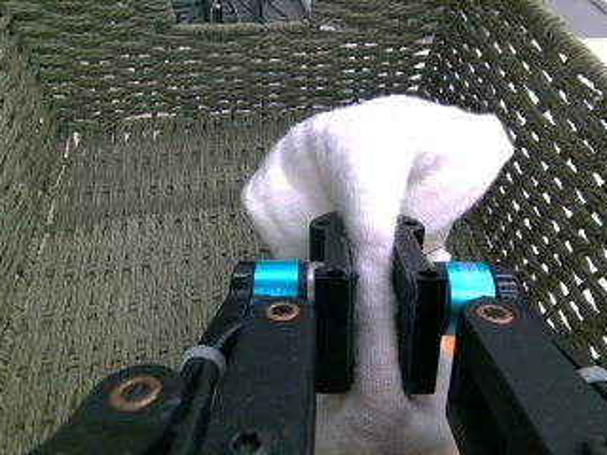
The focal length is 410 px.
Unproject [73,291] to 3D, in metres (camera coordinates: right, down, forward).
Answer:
(-0.117, 0.032, 0.214)

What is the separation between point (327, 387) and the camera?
0.08 m

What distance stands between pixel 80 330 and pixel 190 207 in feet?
0.28

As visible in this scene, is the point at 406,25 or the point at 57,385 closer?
the point at 57,385

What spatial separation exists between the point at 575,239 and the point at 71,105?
292 mm

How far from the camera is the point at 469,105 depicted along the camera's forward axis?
238 millimetres

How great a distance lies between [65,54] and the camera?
24.2cm

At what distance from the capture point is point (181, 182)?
255 millimetres

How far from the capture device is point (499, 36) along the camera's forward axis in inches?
8.00

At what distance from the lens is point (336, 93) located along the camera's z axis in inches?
11.44

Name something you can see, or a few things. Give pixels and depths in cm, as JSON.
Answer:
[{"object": "white towel", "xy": [376, 165], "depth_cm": 10.8}]

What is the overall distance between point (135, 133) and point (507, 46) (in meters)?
0.23

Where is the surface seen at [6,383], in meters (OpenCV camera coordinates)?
(-0.131, 0.069, 0.188)

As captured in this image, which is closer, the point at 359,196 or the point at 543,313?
the point at 359,196

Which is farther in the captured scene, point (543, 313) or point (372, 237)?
point (543, 313)

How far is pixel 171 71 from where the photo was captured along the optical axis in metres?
0.26

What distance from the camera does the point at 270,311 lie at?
0.07 meters

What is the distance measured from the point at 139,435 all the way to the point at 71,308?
188 mm
